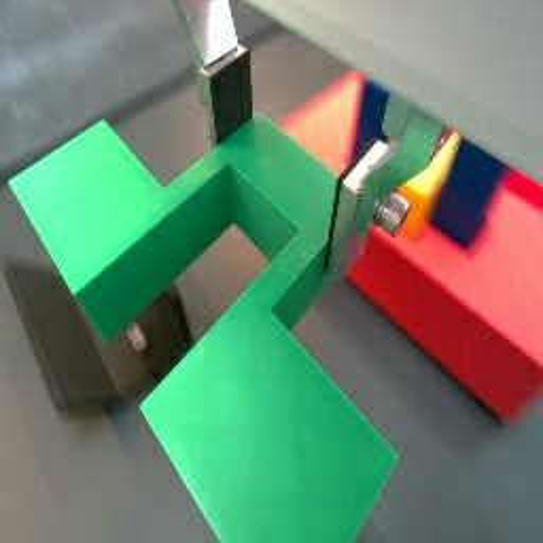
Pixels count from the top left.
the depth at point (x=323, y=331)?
That's 0.256m.

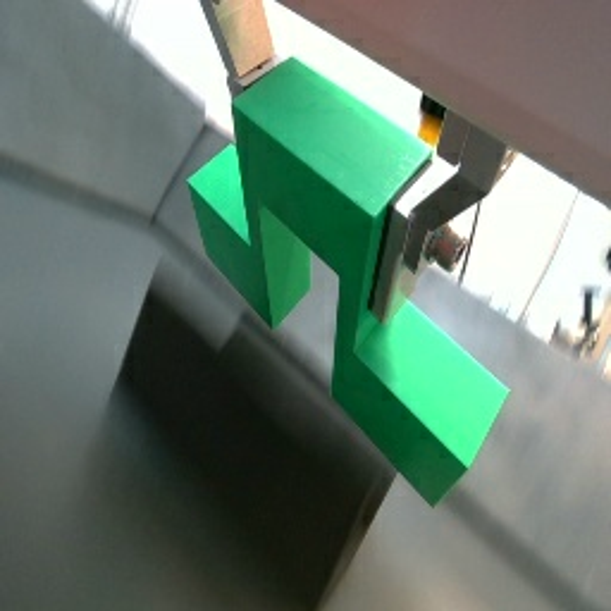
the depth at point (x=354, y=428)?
That's 0.208m.

